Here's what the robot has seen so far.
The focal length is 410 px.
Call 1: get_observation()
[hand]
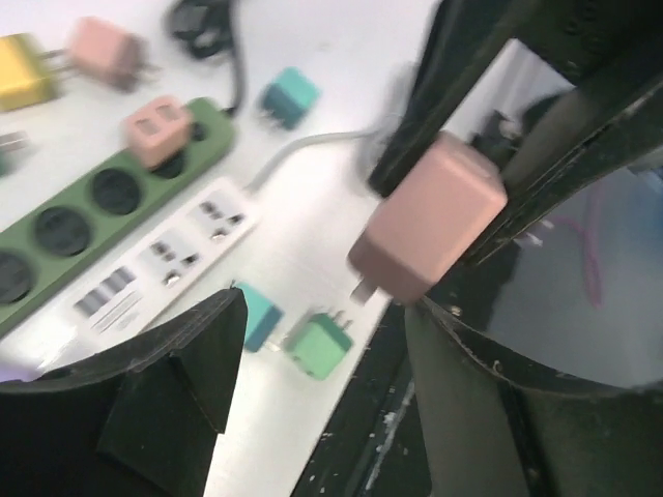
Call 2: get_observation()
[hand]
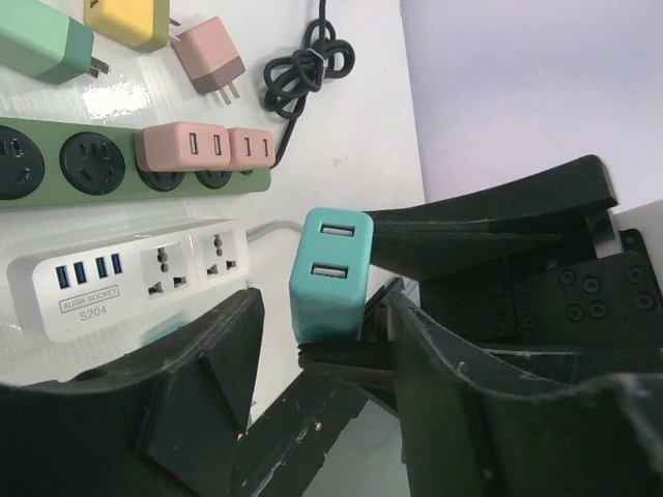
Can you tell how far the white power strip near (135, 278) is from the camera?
10.2 inches from the camera.
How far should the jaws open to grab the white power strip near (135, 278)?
2.0 inches or so.
